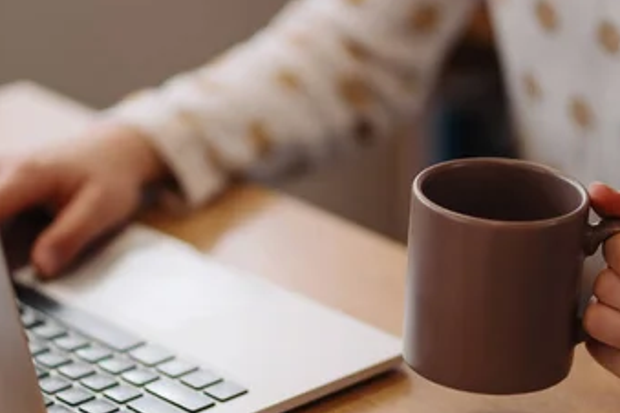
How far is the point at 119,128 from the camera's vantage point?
1160 millimetres

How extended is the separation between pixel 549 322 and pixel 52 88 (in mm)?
1490

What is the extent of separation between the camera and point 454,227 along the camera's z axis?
0.74 m

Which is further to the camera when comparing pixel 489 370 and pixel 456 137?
pixel 456 137

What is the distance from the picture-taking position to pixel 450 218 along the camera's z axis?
74 centimetres

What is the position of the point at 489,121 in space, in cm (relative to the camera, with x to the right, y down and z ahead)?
(28, -13, 237)

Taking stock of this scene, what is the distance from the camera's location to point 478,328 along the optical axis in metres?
0.76

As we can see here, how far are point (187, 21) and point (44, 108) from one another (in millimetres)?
984

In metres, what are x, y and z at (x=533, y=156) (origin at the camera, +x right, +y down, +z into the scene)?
(0.19, -0.04, 1.31)

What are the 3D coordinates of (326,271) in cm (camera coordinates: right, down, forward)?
(1, 5, 103)

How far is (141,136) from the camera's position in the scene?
1153 mm

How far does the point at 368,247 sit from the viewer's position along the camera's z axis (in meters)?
1.07

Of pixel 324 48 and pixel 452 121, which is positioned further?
pixel 452 121

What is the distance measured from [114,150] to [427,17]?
1.05 feet

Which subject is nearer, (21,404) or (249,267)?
(21,404)

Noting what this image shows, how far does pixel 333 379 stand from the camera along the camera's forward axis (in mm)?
858

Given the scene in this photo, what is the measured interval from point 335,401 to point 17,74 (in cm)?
133

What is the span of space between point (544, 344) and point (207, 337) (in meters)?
0.24

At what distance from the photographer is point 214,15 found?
233 cm

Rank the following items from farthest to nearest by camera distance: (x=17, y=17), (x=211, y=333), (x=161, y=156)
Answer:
(x=17, y=17)
(x=161, y=156)
(x=211, y=333)

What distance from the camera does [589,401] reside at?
850 millimetres

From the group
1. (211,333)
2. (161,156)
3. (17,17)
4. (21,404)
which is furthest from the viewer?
(17,17)

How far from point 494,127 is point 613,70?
119 centimetres
